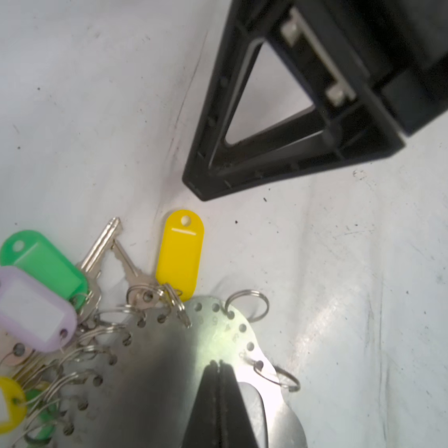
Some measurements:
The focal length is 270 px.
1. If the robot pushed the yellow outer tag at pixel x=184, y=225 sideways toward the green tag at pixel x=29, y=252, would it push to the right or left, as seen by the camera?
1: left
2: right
1
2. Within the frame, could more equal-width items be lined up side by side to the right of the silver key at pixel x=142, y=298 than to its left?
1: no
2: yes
2
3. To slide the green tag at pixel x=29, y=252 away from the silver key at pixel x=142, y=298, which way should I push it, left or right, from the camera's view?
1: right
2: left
2
